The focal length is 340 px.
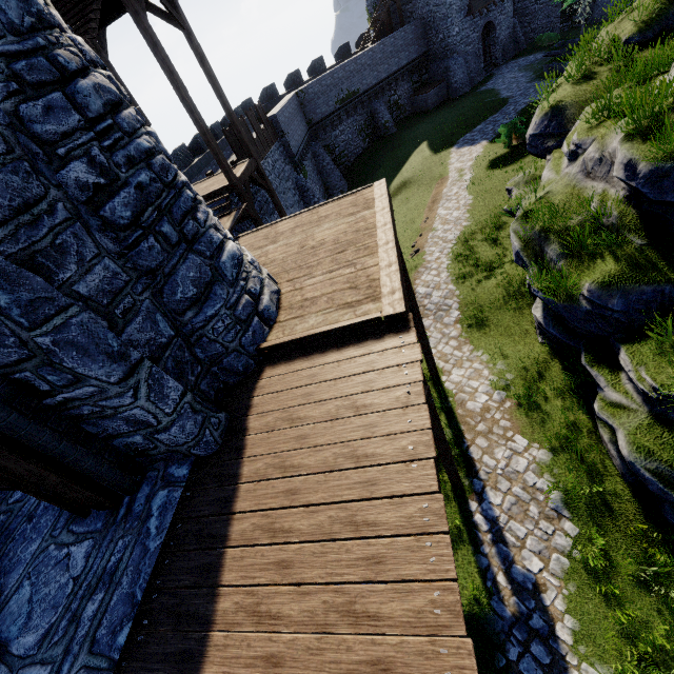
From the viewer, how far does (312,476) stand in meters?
3.51

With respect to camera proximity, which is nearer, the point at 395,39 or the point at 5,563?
the point at 5,563

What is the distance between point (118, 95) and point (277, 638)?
6043 mm

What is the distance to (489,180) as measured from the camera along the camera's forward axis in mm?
17500

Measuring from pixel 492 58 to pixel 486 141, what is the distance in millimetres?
22648

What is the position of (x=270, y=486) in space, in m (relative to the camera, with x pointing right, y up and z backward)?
(-0.72, -1.60, -3.63)

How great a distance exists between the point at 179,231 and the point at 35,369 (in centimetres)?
246

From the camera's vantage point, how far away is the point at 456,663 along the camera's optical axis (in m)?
2.17

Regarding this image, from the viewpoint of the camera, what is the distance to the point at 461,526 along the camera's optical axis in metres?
7.75

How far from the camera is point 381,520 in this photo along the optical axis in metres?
2.95

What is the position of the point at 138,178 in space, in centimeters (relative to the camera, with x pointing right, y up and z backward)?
(-244, 195, -414)

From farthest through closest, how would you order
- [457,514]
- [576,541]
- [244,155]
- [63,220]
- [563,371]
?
[244,155]
[563,371]
[457,514]
[576,541]
[63,220]

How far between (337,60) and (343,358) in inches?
1567

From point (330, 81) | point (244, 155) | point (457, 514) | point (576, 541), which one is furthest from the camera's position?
point (330, 81)

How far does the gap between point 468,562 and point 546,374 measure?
5.11m

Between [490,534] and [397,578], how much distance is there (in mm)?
6115

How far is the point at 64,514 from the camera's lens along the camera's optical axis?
444 centimetres

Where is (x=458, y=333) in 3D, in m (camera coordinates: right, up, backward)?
(4.28, 0.13, -11.86)

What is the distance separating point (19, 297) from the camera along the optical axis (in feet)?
8.91

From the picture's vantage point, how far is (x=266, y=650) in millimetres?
2611

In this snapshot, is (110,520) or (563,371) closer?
(110,520)

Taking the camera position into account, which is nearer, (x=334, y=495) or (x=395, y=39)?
(x=334, y=495)

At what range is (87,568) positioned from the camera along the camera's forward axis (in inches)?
146
